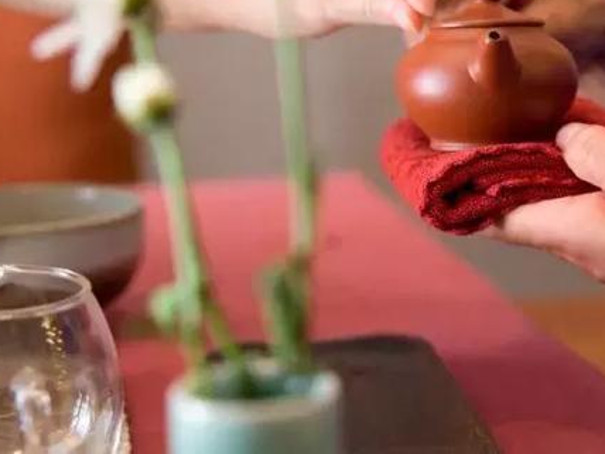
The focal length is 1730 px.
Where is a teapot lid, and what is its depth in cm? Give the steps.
Pixel: (485, 10)
Edges: (433, 23), (543, 21)
Apparent size = √((543 − 433)² + (23 − 21)²) = 110 px
Actual size ≈ 5.4 cm
Depth = focal length × actual size / apparent size = 1730 × 5.4 / 110 = 84.9 cm
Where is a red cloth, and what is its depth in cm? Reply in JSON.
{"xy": [495, 171], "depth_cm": 78.6}
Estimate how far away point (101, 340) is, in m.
0.678
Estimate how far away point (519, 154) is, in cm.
79.2
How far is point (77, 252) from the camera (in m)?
0.836
